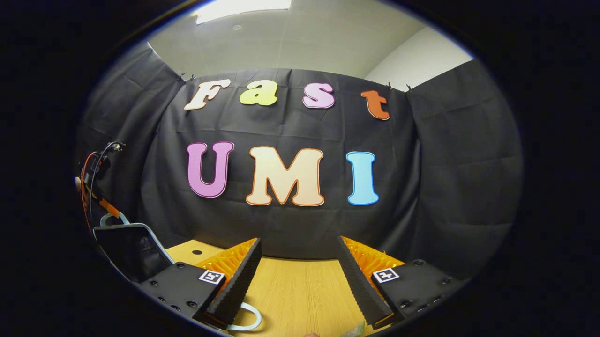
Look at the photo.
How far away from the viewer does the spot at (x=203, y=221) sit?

23.4 in

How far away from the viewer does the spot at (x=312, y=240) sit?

25.2 in

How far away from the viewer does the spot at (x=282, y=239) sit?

24.9 in

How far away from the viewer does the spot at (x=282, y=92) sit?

30.5 in

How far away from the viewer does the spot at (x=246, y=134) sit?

27.1 in

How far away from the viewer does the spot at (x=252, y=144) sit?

26.8 in

